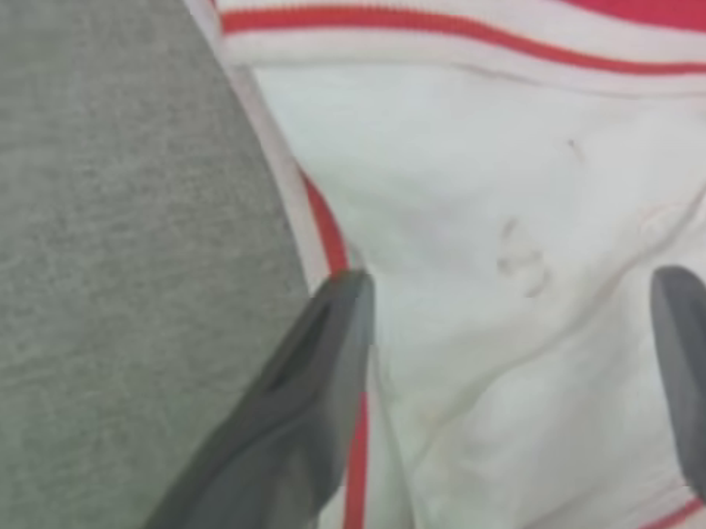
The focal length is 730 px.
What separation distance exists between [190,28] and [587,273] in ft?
0.279

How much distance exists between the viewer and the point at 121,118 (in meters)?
0.139

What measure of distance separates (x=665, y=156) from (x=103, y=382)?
106 mm

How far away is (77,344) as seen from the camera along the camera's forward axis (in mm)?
134

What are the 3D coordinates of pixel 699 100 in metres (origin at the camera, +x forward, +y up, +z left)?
(0.137, 0.034, -0.070)

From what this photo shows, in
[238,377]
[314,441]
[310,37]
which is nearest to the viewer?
[314,441]

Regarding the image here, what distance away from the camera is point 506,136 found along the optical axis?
121mm

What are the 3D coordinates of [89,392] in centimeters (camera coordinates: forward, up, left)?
(13.3, -2.1, 4.2)

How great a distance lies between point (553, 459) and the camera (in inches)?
4.68

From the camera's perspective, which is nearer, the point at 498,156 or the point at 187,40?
the point at 498,156

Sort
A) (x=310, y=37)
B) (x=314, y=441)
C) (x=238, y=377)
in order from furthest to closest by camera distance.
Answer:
(x=238, y=377) → (x=310, y=37) → (x=314, y=441)

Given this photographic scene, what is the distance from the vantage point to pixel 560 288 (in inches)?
4.73

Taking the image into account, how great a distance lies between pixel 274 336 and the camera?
137mm

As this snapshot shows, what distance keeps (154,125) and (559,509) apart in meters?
0.098

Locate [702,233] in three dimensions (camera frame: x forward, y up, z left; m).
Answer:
(0.123, 0.006, -0.063)

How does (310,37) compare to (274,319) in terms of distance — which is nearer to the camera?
(310,37)

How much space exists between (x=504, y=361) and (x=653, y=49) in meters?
0.073

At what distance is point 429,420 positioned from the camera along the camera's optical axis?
0.403 ft

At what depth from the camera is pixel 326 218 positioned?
0.136 meters

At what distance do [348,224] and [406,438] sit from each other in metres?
0.037

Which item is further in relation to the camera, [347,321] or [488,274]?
[488,274]

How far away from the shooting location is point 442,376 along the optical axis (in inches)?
4.83

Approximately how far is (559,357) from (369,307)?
37mm
